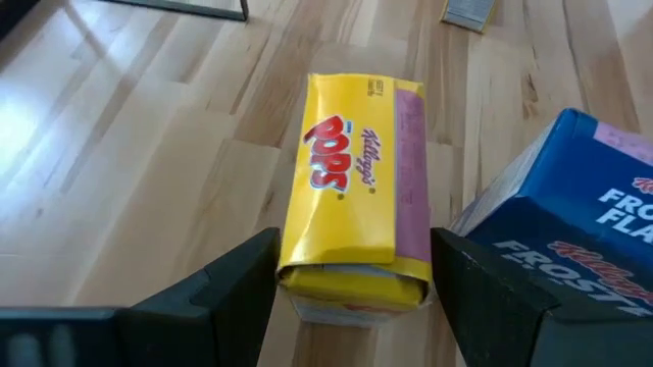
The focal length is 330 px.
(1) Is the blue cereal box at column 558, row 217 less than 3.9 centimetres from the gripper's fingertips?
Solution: nope
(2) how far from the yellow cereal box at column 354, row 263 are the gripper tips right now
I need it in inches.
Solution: 1.1
